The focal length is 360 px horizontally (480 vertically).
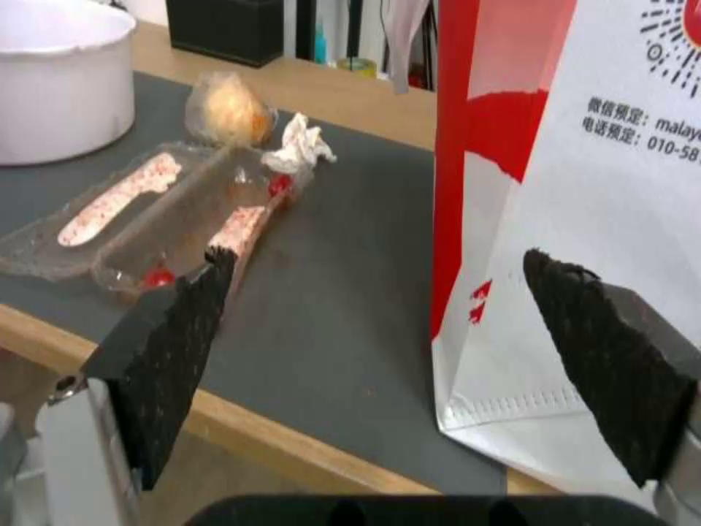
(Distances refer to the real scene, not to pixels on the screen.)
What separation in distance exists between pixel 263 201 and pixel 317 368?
16.4 centimetres

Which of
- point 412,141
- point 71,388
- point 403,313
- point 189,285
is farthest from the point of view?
point 412,141

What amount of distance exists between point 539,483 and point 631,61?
0.186 m

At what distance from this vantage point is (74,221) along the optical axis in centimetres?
31.9

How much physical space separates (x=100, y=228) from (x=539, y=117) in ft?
1.127

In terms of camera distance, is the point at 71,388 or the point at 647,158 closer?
the point at 71,388

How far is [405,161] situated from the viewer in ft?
1.647

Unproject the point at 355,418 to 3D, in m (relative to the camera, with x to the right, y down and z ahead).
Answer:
(0.003, 0.078, 0.238)

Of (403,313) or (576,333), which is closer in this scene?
(576,333)

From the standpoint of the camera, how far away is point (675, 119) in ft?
0.449

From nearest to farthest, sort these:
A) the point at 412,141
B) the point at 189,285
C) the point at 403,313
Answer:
the point at 189,285
the point at 403,313
the point at 412,141

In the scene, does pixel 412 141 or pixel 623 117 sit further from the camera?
pixel 412 141

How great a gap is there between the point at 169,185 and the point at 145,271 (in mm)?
107

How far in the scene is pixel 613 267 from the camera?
161 millimetres

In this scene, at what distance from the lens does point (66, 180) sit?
14.41 inches

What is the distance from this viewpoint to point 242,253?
11.78 inches

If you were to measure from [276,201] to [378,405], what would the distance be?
0.556ft

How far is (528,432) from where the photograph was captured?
0.692 ft

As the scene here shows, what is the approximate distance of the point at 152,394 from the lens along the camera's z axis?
0.077 meters

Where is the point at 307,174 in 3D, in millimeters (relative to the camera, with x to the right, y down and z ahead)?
(-47, -72, 387)

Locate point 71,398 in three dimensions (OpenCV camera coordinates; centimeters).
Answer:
(-5.0, 1.8, 6.3)

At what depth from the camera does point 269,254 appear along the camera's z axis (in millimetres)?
333

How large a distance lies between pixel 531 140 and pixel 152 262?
0.275m
